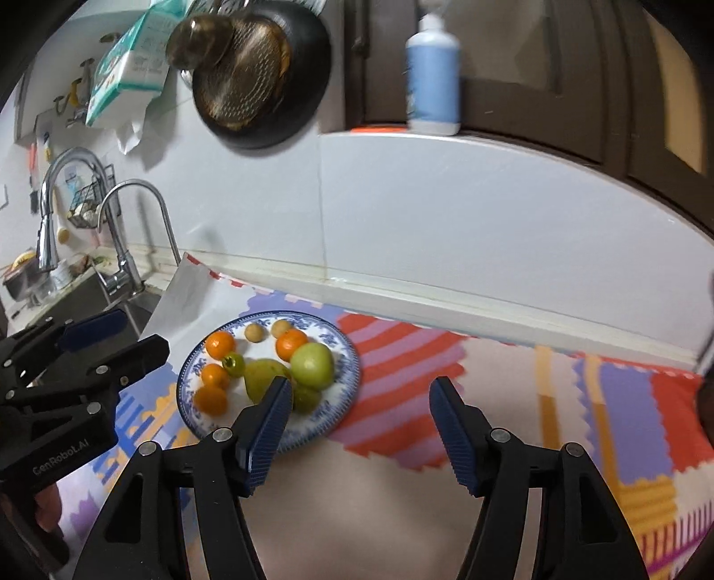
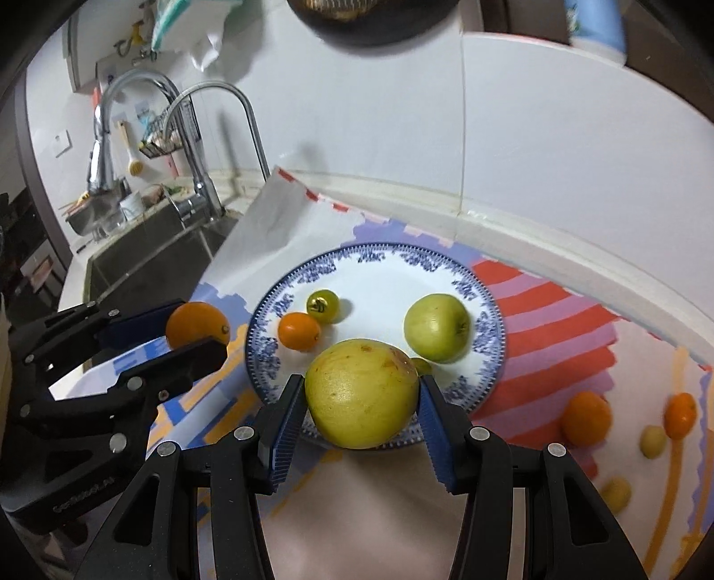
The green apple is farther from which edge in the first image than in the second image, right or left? right
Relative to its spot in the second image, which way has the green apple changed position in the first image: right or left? left
